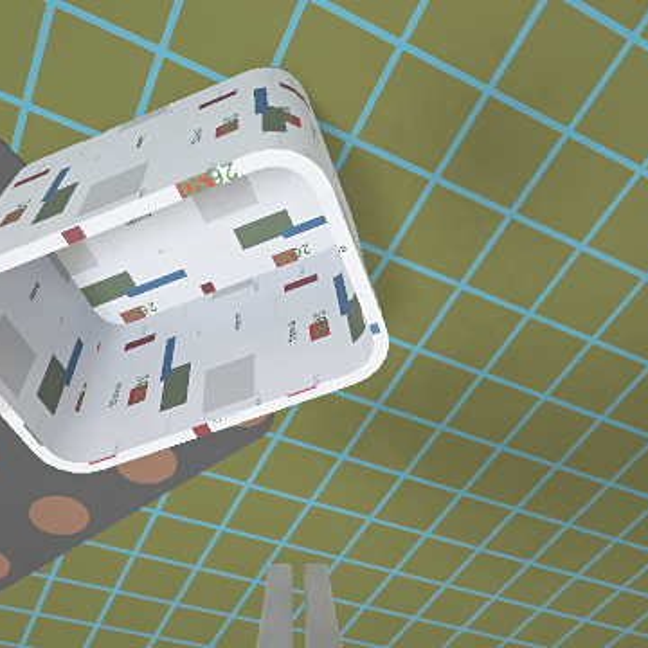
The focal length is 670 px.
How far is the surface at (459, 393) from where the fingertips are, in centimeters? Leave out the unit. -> 17.9
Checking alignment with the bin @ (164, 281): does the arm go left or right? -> left
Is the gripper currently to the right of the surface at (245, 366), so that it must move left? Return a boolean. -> True
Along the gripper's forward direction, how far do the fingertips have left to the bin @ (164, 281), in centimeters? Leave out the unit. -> 13.0
